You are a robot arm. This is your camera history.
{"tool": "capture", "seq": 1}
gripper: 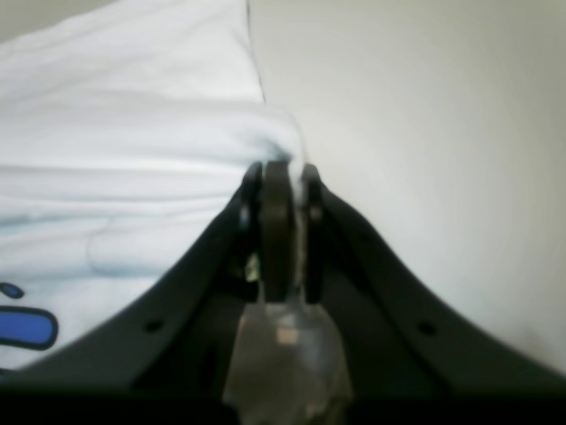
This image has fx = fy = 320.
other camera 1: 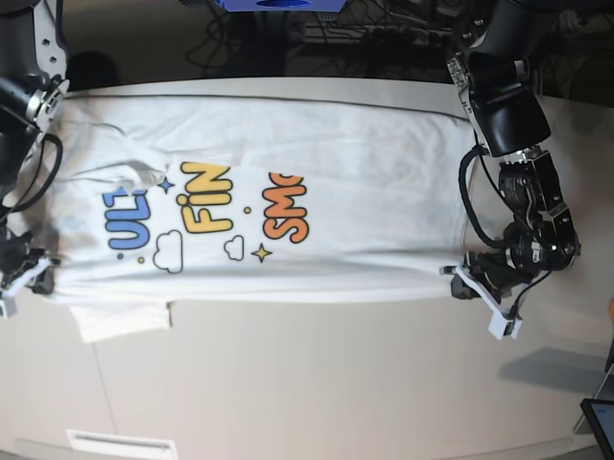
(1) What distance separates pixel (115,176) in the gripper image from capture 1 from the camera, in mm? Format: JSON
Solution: {"value_mm": 141}
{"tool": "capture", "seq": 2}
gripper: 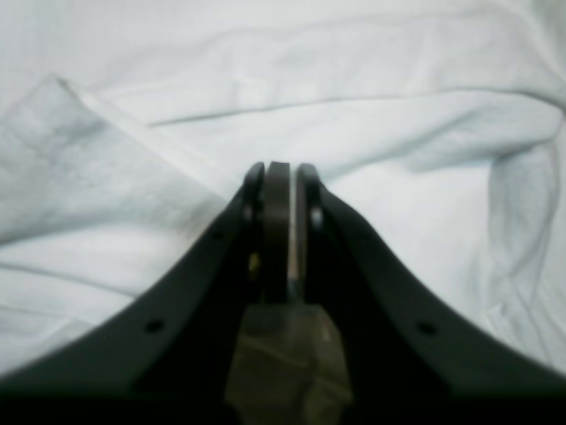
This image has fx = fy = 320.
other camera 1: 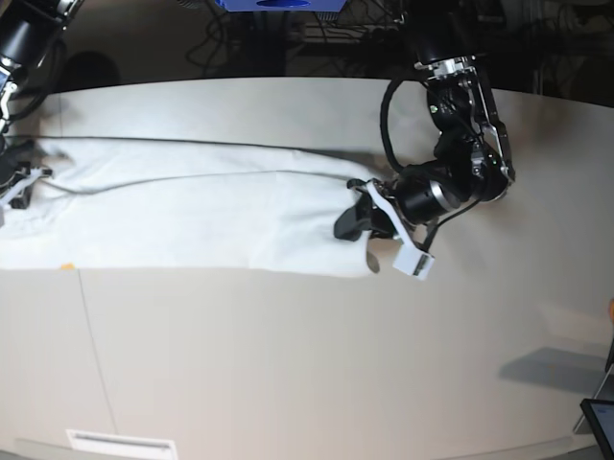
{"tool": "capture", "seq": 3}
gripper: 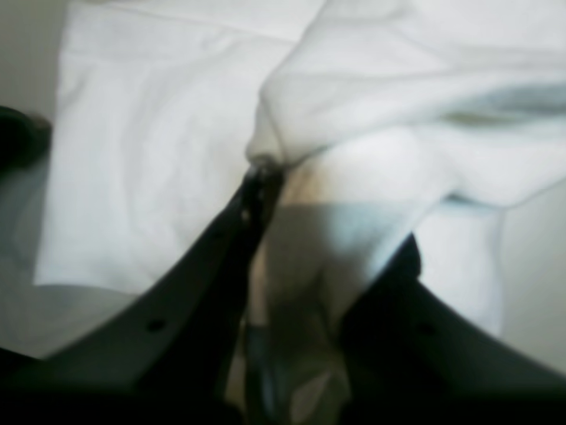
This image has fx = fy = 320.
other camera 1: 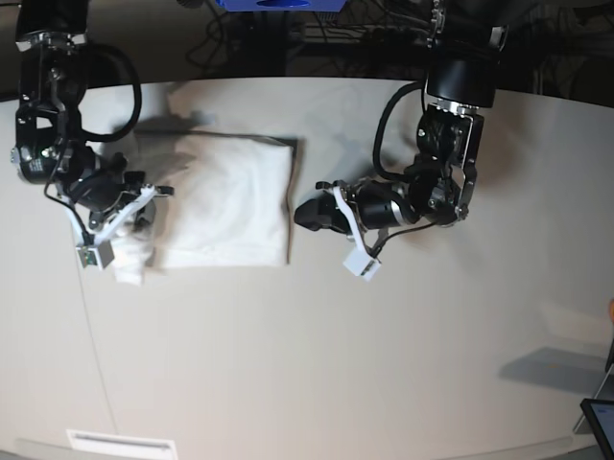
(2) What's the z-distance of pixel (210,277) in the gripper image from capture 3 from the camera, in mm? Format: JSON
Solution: {"value_mm": 71}
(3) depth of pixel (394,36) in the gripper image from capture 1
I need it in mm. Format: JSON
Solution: {"value_mm": 148}
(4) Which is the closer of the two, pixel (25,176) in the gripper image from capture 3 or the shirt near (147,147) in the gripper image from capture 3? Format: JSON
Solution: {"value": "shirt near (147,147) in the gripper image from capture 3"}
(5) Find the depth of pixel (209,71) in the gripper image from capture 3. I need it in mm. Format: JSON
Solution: {"value_mm": 193}
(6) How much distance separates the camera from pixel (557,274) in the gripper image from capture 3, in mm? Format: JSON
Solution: {"value_mm": 179}
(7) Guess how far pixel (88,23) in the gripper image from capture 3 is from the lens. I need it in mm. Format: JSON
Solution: {"value_mm": 208}
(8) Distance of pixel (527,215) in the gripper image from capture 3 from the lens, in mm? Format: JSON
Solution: {"value_mm": 176}
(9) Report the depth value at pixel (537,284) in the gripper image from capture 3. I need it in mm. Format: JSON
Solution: {"value_mm": 181}
